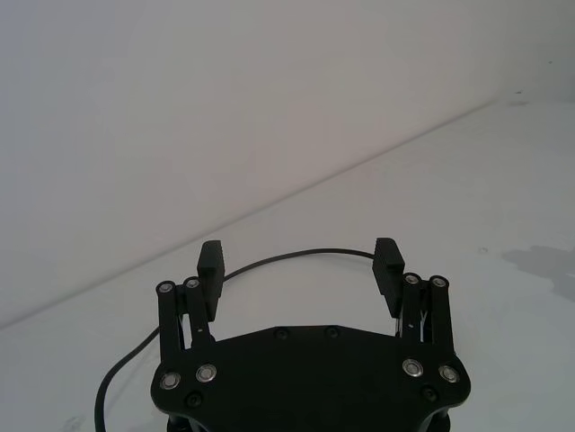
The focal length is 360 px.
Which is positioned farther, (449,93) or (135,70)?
(449,93)

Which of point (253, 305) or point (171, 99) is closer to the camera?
point (253, 305)

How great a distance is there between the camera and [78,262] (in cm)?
41.4

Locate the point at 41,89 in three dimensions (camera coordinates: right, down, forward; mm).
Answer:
(-237, -124, 339)

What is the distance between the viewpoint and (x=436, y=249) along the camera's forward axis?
14.04 inches

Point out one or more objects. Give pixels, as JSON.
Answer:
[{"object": "data cable", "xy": [296, 255]}]

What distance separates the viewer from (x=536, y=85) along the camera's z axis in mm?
777

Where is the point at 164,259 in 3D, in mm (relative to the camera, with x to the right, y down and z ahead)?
(-161, 56, 468)

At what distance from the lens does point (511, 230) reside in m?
0.354

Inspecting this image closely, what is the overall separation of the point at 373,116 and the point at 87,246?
1.530ft

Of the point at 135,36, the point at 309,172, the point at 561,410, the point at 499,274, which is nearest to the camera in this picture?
the point at 561,410

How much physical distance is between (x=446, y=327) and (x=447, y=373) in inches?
1.15

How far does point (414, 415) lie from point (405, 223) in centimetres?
34.1

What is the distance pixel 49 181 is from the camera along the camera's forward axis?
36.8 cm

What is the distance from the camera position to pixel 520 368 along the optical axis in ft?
0.758

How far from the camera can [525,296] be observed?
279 mm

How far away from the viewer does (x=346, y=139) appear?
57.9 centimetres

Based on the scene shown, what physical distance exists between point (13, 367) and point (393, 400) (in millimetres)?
400
